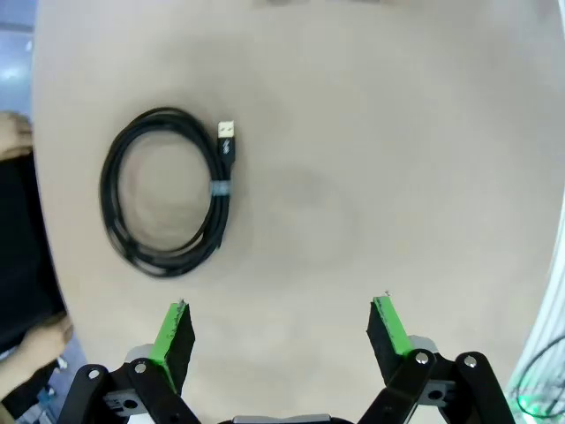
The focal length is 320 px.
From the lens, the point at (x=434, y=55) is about 22 cm away.
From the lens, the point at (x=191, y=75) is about 26 cm away.
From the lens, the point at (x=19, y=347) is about 42 cm away.
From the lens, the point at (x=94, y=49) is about 27 cm away.
